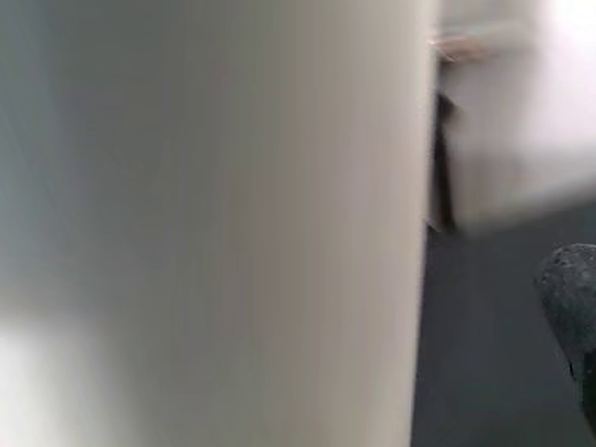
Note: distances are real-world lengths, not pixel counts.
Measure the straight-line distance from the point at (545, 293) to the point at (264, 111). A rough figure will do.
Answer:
6 centimeters
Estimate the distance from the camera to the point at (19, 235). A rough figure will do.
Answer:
5 centimeters
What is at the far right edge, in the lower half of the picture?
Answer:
It is a dark, rounded tip with a speckled surface, probably a finger of the gripper.
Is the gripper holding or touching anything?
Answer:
Nothing that can be seen.
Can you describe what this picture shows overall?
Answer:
A large, smooth, pale grey surface sits very close to the camera and fills most of the left and middle of the view. To the right of it there is a dark grey area, with a blurry bright background above. A dark, rounded tip pokes in at the right edge.
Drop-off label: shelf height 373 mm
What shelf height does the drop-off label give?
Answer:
The label gives a shelf height of 373 mm.
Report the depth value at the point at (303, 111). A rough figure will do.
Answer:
5 centimeters
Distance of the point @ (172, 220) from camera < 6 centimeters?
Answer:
yep
